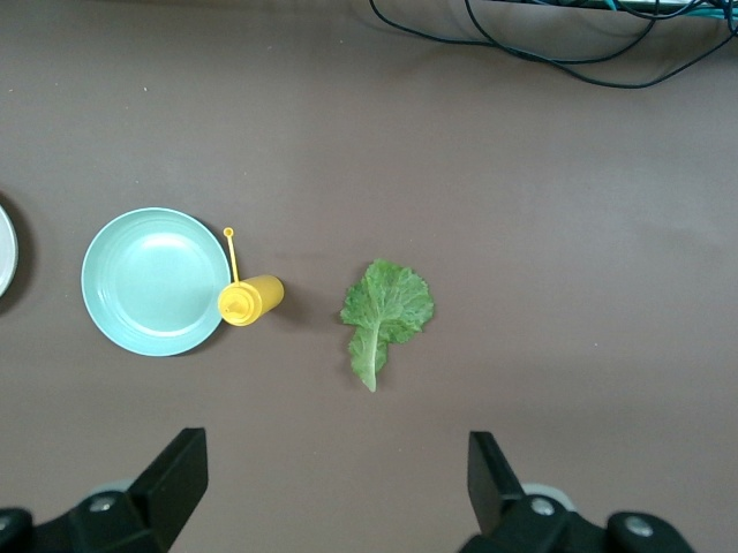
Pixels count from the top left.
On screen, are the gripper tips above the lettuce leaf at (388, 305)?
no
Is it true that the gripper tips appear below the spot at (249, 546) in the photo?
no
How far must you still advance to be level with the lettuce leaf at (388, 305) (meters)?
0.44 m
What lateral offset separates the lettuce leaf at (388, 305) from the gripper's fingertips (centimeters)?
right by 4 cm
